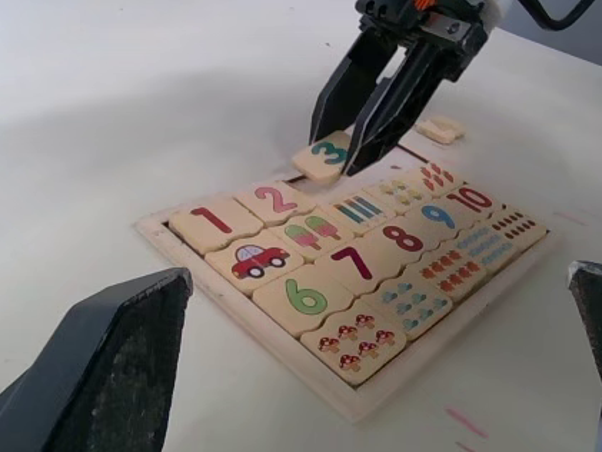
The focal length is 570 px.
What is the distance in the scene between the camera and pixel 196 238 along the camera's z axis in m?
0.25

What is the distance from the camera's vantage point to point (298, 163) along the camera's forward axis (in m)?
0.30

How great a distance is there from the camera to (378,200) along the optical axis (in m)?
0.31

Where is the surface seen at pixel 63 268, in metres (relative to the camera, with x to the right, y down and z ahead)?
(-0.092, 0.016, 0.225)

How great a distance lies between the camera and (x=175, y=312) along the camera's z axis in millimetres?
96

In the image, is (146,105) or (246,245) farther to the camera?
(146,105)

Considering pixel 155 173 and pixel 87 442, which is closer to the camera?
pixel 87 442

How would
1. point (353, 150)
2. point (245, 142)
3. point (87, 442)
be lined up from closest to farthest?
1. point (87, 442)
2. point (353, 150)
3. point (245, 142)

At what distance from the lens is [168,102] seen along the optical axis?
36.6 cm

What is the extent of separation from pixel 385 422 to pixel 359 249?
0.09 m

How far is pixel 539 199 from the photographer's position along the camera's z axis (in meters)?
0.36

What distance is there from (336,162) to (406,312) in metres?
0.10

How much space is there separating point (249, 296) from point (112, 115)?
0.555ft

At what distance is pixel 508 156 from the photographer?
1.347 feet

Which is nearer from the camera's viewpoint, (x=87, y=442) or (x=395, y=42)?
(x=87, y=442)

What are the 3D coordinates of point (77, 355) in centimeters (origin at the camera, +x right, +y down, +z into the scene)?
(-2.6, 1.5, 6.7)

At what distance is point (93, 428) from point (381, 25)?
0.26 m

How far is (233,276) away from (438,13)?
15.6 centimetres

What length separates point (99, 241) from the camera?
0.24 meters

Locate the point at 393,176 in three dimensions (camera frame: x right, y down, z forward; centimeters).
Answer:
(5.6, -3.0, 33.4)

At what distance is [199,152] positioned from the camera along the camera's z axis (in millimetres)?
322

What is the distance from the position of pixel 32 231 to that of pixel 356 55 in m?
0.18

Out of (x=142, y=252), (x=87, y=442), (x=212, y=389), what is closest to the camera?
(x=87, y=442)
